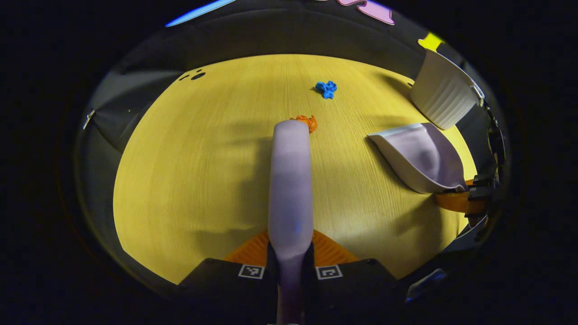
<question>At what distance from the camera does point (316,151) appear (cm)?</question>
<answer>17.8 cm.</answer>
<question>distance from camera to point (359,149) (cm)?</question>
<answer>18.0 cm.</answer>
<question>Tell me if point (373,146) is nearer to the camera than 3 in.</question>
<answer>No.</answer>
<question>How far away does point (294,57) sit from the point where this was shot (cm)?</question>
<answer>32.1 cm.</answer>
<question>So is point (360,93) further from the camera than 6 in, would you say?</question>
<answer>Yes.</answer>
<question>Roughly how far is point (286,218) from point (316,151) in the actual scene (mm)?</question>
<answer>108 mm.</answer>
